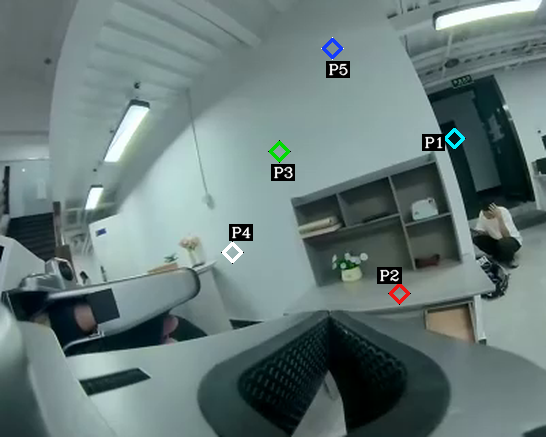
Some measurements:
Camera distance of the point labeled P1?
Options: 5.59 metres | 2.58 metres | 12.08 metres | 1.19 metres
2.58 metres
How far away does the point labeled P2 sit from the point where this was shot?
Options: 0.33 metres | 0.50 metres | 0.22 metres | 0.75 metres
0.75 metres
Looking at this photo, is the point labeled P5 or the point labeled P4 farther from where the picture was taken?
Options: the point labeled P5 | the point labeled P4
the point labeled P4
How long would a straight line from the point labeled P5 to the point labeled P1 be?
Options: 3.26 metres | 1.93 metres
3.26 metres
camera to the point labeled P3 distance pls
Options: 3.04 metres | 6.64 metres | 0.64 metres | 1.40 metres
1.40 metres
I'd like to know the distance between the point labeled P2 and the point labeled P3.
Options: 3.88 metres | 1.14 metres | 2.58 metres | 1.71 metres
1.14 metres
